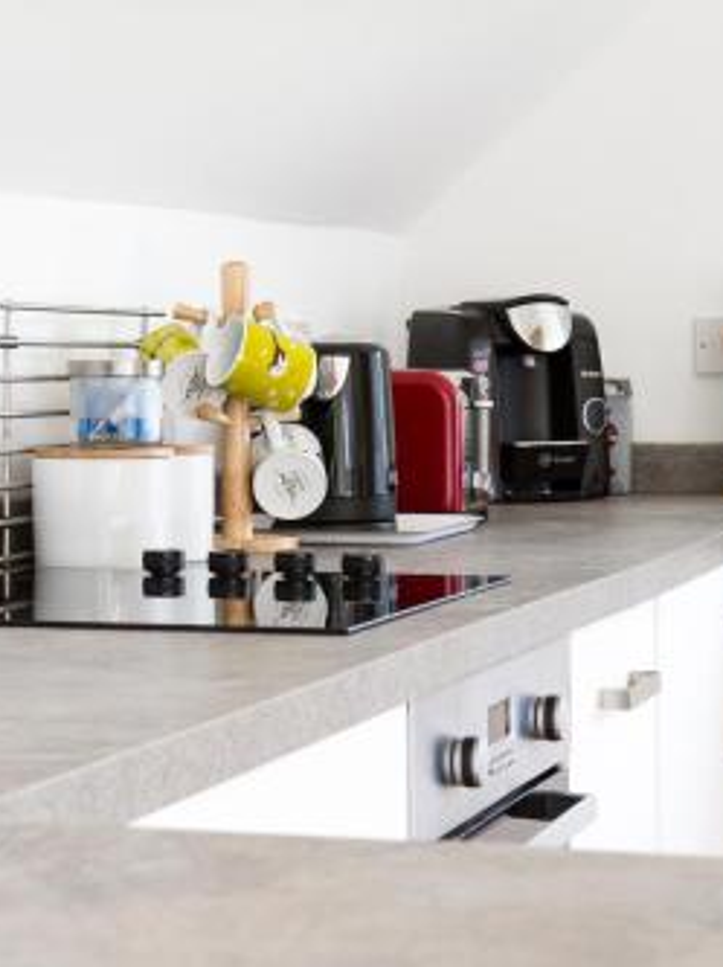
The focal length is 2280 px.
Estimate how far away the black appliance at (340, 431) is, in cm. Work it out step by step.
Endpoints: (338, 341), (338, 527)
True size ≈ 21.2 cm
Apparent size = 527 - 341 = 186 px
Depth = focal length · true size / apparent size = 2280 · 21.2 / 186 = 259.9 cm
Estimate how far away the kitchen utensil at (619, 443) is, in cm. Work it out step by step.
Endpoints: (619, 377), (621, 495)
True size ≈ 17.8 cm
Apparent size = √((621 - 619)² + (495 - 377)²) = 118 px
Depth = focal length · true size / apparent size = 2280 · 17.8 / 118 = 343.9 cm
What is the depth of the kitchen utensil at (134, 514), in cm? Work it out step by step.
Endpoints: (31, 507), (215, 507)
True size ≈ 17.8 cm
Apparent size = 215 - 31 = 184 px
Depth = focal length · true size / apparent size = 2280 · 17.8 / 184 = 220.6 cm
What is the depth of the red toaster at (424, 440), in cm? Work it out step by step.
Endpoints: (429, 370), (429, 513)
True size ≈ 17.7 cm
Apparent size = 513 - 370 = 143 px
Depth = focal length · true size / apparent size = 2280 · 17.7 / 143 = 282.2 cm
